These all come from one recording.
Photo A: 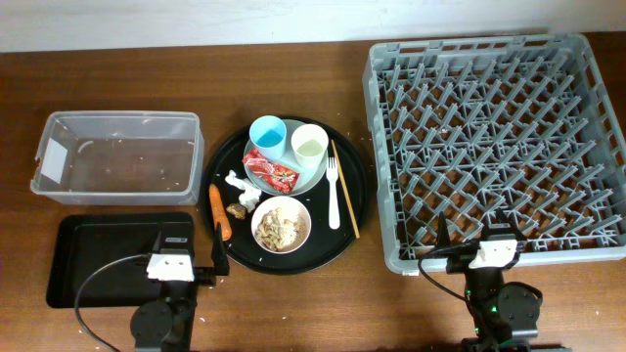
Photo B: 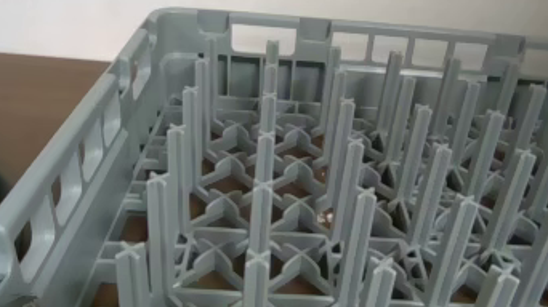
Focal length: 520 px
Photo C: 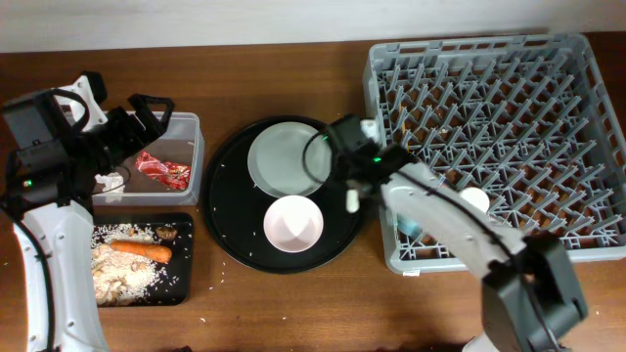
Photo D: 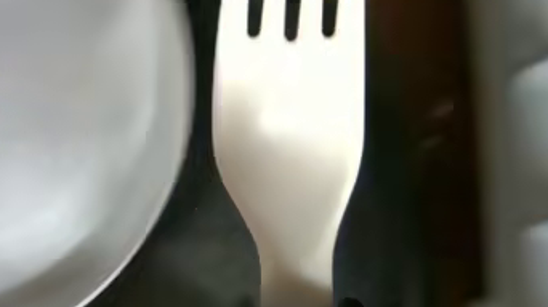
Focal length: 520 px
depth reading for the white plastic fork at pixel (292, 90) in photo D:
10 centimeters
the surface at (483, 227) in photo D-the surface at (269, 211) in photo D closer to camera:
the surface at (269, 211) in photo D
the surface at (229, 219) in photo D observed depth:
20 centimeters
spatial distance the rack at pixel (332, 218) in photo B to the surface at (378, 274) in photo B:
13 centimeters
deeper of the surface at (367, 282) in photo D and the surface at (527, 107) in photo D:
the surface at (367, 282) in photo D
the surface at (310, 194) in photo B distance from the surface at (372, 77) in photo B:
16 centimeters
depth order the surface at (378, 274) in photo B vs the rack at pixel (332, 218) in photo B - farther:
the rack at pixel (332, 218) in photo B
